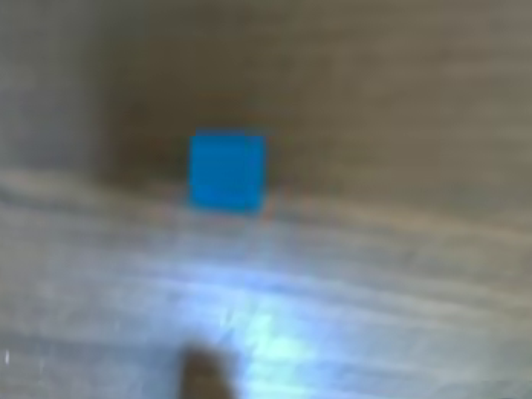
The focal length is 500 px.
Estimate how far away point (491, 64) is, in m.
0.199
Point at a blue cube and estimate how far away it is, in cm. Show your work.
Pixel: (225, 150)
Edge pixels: (227, 132), (227, 210)
Apparent size = 210 − 132 = 78 px
Real size ≈ 2.9 cm
Distance from the camera = focal length × real size / apparent size = 500 × 2.9 / 78 = 18.6 cm
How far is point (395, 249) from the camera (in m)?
0.214
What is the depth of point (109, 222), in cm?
21.8
